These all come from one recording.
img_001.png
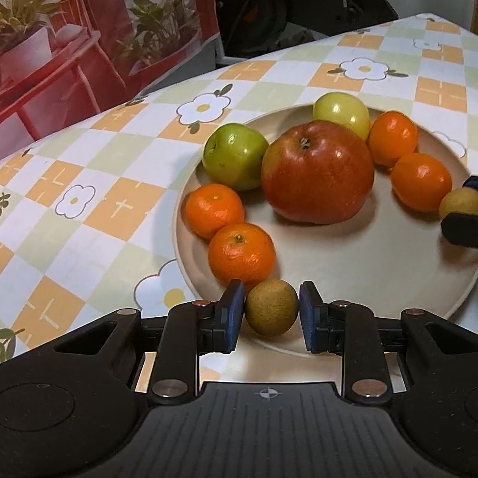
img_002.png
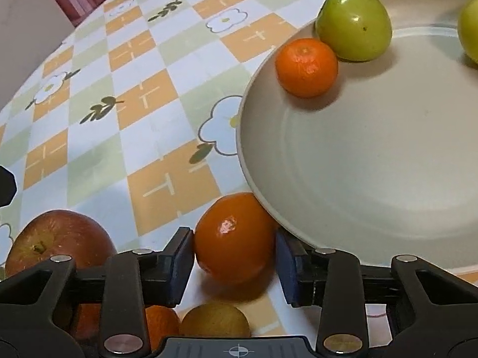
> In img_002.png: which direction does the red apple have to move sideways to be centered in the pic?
right
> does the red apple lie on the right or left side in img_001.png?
right
